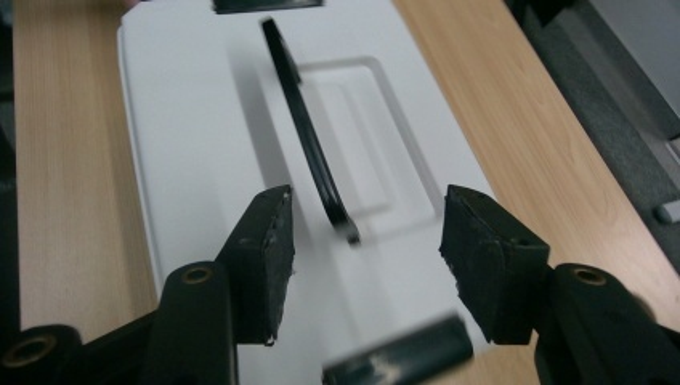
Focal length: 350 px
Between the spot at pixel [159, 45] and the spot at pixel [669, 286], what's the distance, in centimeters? 53.3 cm
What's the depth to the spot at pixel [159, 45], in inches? 9.0 in
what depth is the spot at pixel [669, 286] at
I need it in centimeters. 37.1 cm
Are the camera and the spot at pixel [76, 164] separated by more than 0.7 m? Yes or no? No
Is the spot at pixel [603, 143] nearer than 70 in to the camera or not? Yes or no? Yes
